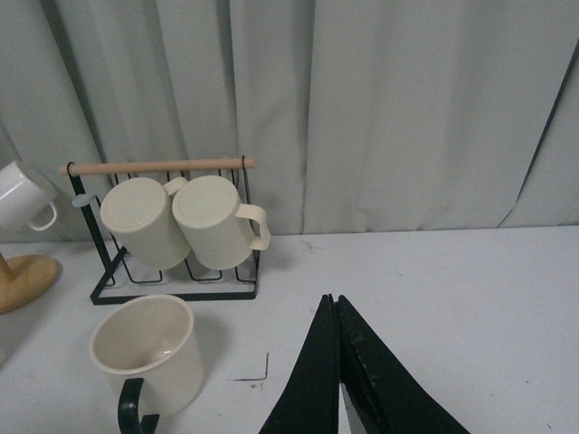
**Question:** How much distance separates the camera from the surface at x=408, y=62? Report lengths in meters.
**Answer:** 0.445 meters.

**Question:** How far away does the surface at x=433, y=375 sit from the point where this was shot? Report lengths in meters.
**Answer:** 0.388 meters.

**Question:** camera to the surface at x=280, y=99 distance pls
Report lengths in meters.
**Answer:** 0.469 meters.

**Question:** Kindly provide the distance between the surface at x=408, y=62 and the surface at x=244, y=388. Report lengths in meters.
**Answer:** 0.427 meters.

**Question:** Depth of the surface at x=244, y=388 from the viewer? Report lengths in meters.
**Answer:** 0.379 meters.

